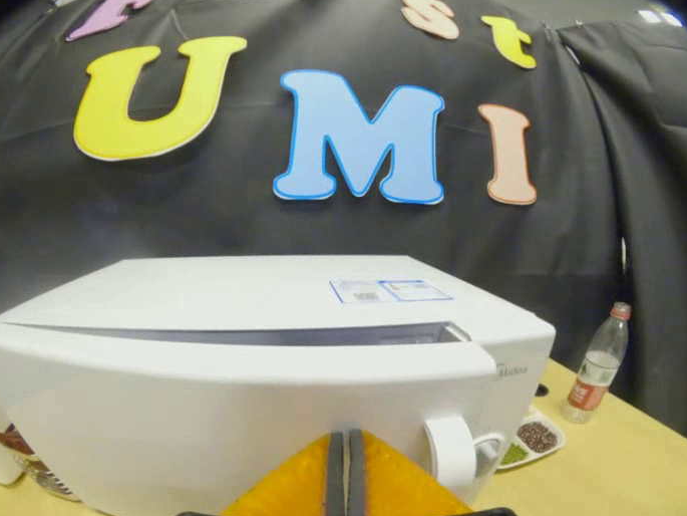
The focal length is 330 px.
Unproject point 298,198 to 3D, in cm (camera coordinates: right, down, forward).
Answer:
(-8.7, -13.2, 60.7)

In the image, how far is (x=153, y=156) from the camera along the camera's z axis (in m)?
0.506

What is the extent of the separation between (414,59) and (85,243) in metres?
0.855

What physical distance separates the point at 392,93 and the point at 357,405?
714 mm

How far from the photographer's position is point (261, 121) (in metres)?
0.576

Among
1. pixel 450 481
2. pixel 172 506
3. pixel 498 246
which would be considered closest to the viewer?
pixel 450 481

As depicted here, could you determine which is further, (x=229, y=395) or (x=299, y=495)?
(x=229, y=395)

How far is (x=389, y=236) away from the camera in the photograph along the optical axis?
671 mm

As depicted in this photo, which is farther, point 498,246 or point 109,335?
point 498,246

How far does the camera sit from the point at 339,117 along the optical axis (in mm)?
614

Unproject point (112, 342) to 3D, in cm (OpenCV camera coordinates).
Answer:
(-12.5, 4.7, 13.4)

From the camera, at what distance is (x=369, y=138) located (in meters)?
0.634

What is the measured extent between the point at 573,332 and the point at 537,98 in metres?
0.826

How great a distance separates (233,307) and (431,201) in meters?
0.578

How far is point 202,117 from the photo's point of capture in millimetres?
524

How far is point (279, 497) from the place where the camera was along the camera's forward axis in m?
0.076

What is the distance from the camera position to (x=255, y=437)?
0.432 feet

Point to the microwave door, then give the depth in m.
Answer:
(224,416), 0.128 m
